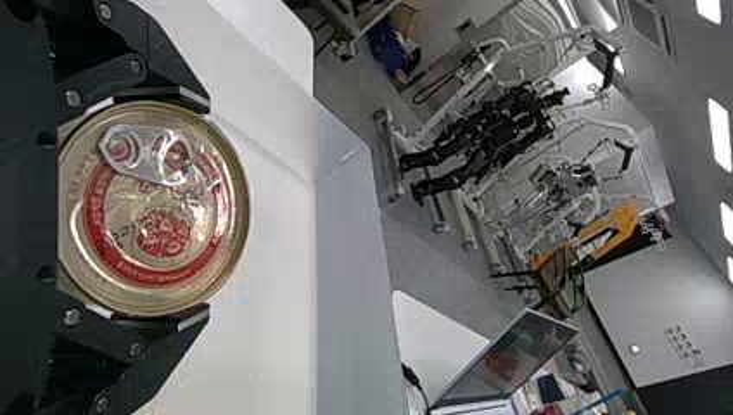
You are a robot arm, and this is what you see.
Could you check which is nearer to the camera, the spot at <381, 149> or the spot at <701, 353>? The spot at <381, 149> is nearer.
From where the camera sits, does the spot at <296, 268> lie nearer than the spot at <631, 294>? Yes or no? yes
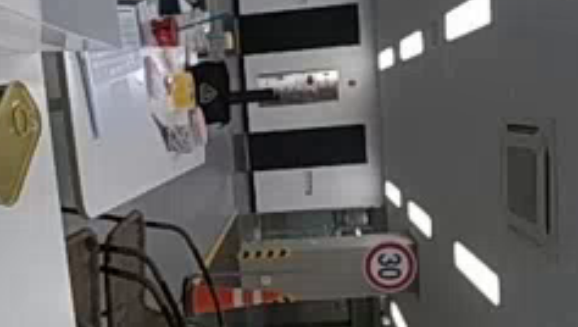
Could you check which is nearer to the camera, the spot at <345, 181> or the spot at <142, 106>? The spot at <142, 106> is nearer.
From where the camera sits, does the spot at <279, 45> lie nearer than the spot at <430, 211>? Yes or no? no
